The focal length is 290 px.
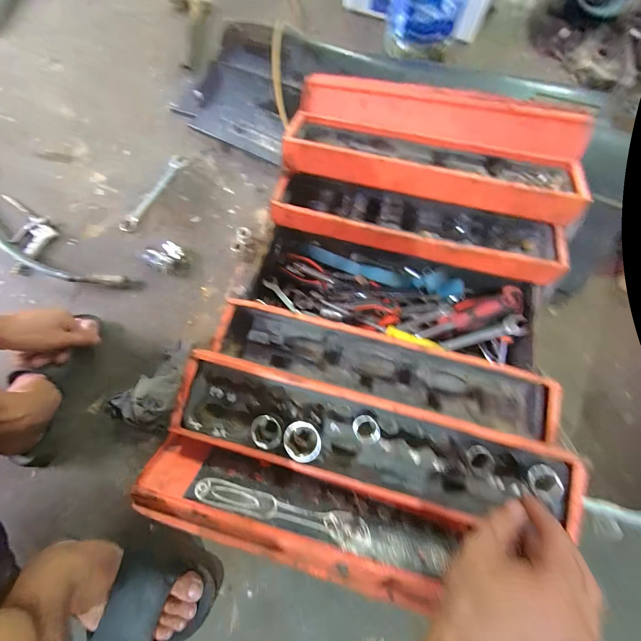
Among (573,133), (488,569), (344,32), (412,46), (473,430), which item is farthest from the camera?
(344,32)

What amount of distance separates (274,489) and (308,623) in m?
0.24

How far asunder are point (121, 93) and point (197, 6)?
0.39 meters

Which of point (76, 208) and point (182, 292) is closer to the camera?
point (182, 292)

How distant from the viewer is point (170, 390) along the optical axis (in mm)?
497

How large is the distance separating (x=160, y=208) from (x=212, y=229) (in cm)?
12.7

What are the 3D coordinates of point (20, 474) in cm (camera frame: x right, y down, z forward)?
(-50.0, 25.7, 49.1)

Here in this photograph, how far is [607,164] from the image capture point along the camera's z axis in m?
0.58

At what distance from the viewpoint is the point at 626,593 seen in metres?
0.49

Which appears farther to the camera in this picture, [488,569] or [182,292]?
[182,292]

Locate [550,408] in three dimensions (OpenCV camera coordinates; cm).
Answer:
(30.1, 11.5, 38.6)

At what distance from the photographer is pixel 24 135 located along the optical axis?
2.472ft

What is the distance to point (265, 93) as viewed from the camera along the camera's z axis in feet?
2.23

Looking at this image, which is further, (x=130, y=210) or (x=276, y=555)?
(x=130, y=210)

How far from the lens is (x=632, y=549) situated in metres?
0.51

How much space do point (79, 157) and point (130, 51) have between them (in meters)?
0.44

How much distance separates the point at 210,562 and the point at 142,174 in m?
0.80

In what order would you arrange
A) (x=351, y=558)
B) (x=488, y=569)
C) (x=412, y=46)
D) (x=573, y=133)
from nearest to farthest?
(x=488, y=569), (x=351, y=558), (x=573, y=133), (x=412, y=46)

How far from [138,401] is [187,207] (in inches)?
16.76

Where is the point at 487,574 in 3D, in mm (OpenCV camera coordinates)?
(128, 194, 225)

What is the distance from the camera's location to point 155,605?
397 mm

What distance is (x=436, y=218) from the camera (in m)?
0.51

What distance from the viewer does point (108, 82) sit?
0.82 meters
